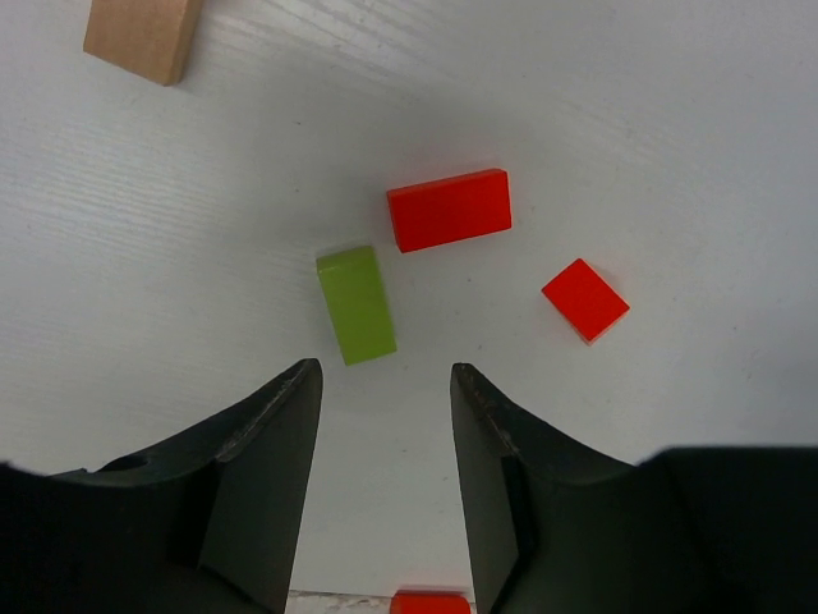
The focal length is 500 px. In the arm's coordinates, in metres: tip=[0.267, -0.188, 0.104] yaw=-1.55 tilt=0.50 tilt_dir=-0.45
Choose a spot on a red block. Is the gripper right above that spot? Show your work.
Red block: at (441, 211)
Where the gripper would land: (350, 283)
Error right in the picture ≈ 0.040 m
Error up in the picture ≈ 0.029 m
Picture right, in the arm's axes = (cos(yaw), sin(yaw)) = (cos(-1.55), sin(-1.55)) = (0.021, -1.000)
Picture up, in the arm's axes = (-sin(yaw), cos(yaw)) = (1.000, 0.021)
Move = error right · picture right + error up · picture up = 0.040 · (0.021, -1.000) + 0.029 · (1.000, 0.021) = (0.030, -0.039) m
New position = tip + move = (0.267, -0.188) + (0.030, -0.039) = (0.297, -0.227) m
Length of the move = √(0.030² + (-0.039)²) = 0.049 m
Lined up (within 0.02 m)? 0.049 ≥ 0.02, so no
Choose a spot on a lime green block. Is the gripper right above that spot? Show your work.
Lime green block: at (348, 274)
Where the gripper would land: (350, 283)
Error right in the picture ≈ -0.001 m
Error up in the picture ≈ 0.004 m
Picture right, in the arm's axes = (cos(yaw), sin(yaw)) = (cos(-1.55), sin(-1.55)) = (0.021, -1.000)
Picture up, in the arm's axes = (-sin(yaw), cos(yaw)) = (1.000, 0.021)
Move = error right · picture right + error up · picture up = -0.001 · (0.021, -1.000) + 0.004 · (1.000, 0.021) = (0.004, 0.001) m
New position = tip + move = (0.267, -0.188) + (0.004, 0.001) = (0.271, -0.187) m
Length of the move = √(0.004² + 0.001²) = 0.004 m
Lined up (within 0.02 m)? 0.004 < 0.02, so yes
